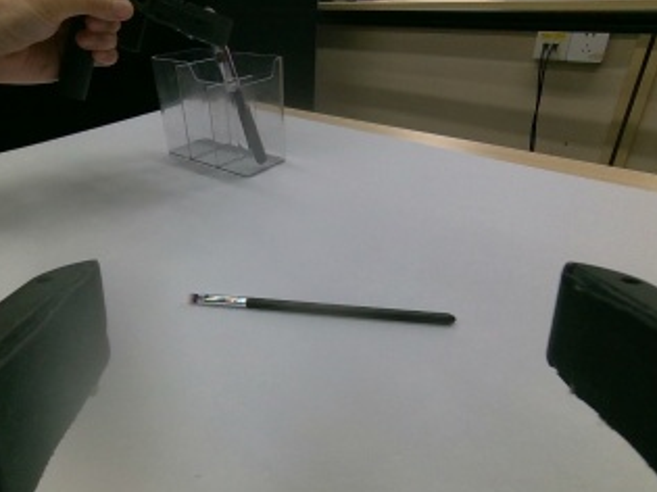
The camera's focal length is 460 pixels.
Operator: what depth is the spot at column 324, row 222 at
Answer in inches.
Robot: I'd estimate 13.7 in.
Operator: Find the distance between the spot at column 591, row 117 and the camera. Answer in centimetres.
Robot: Roughly 135.6 cm from the viewpoint.
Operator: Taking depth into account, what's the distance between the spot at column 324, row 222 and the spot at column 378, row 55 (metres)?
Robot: They're about 1.412 m apart.
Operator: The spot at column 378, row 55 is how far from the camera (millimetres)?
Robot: 1593 mm.
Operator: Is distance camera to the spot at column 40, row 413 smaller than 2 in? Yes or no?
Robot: no
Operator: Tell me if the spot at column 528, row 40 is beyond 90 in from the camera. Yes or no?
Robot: no
